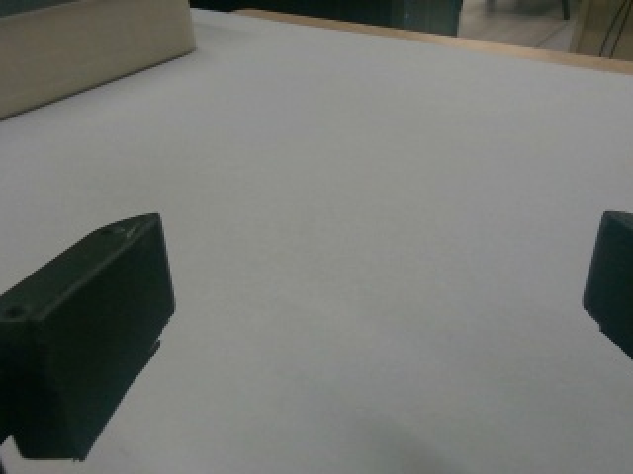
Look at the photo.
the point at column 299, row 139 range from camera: 31.7 centimetres
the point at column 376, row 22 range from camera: 154.2 centimetres
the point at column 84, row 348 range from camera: 6.5 centimetres
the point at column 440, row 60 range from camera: 42.2 centimetres
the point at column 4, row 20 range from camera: 36.0 centimetres
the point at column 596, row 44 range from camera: 128.6 centimetres
